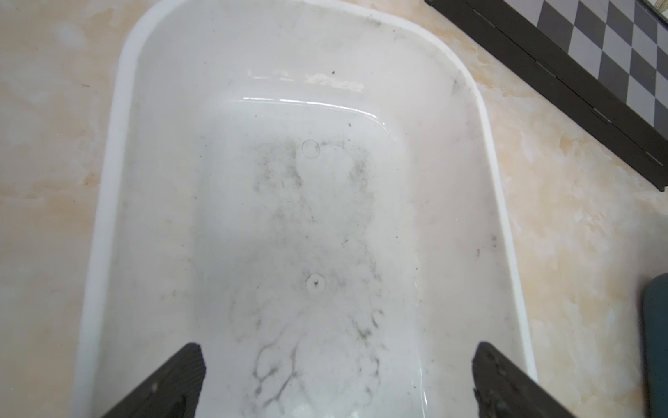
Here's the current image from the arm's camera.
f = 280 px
distance from camera to the surface at (520,325) in cm? Reply in plain English.
The camera is 12.2 centimetres from the surface at (520,325).

What distance separates the white tub @ (120,90) from the camera in cm? Reply in plain English.
The camera is 9.4 centimetres from the white tub @ (120,90).

Is the surface at (470,363) set back farther from the camera than the surface at (639,403)?
No.

Check whether the distance from the camera to the surface at (279,188) exceeds 20 centimetres.
No.

